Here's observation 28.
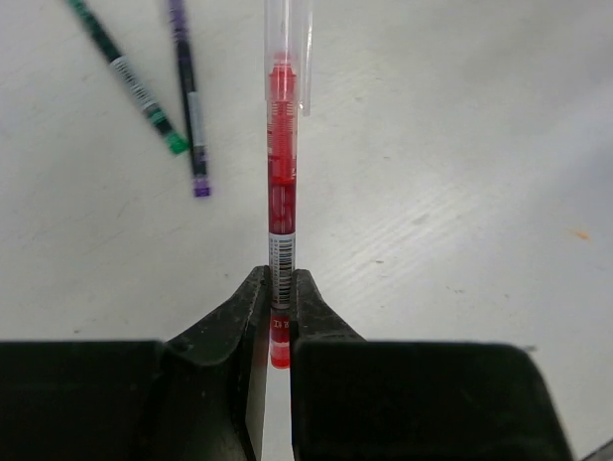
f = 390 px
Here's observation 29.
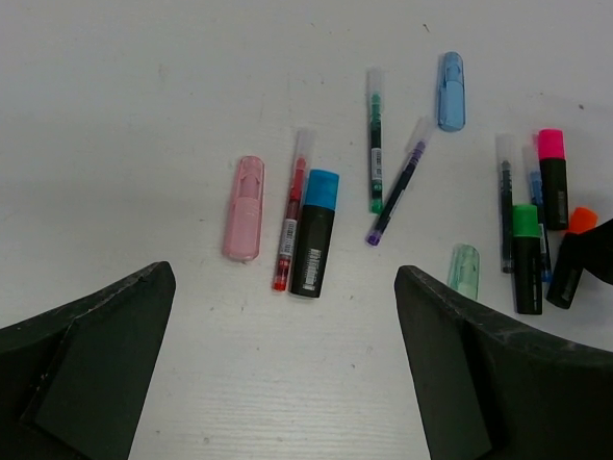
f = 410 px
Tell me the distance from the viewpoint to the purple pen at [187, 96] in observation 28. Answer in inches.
8.5 inches
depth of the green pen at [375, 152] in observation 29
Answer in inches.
14.5 inches
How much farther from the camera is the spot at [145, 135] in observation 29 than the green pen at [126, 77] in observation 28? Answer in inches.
4.3 inches
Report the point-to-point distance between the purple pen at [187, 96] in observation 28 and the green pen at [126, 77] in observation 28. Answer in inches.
1.3 inches
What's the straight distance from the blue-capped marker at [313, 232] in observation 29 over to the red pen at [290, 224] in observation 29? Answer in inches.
0.8 inches
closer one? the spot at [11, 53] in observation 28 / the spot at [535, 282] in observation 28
The spot at [11, 53] in observation 28
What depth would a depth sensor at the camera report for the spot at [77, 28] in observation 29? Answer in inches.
12.6 inches
